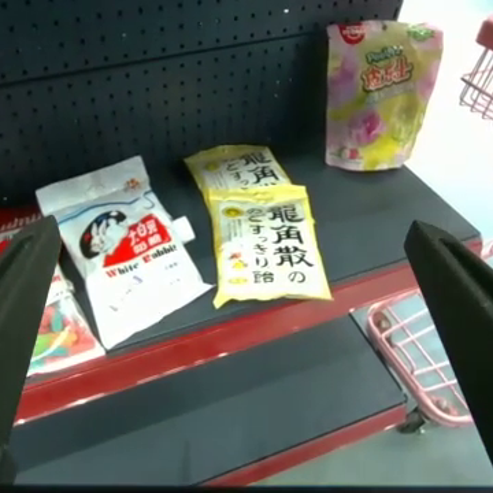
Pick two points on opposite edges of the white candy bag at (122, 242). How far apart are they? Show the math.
Physical size ≈ 12.3 cm
Opposite edges: (78, 267), (169, 217)
Size in pixels = sqrt((169 - 78)^2 + (267 - 217)^2) = 104 px
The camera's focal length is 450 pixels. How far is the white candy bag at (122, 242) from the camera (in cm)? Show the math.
Distance = focal length * physical size / size in pixels = 450 * 12.3 / 104 = 53.2 cm
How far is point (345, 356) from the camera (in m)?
0.916
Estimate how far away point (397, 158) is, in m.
0.670
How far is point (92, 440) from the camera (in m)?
0.796
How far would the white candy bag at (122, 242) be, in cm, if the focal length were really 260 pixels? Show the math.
Distance = focal length * physical size / size in pixels = 260 * 12.3 / 104 = 30.8 cm
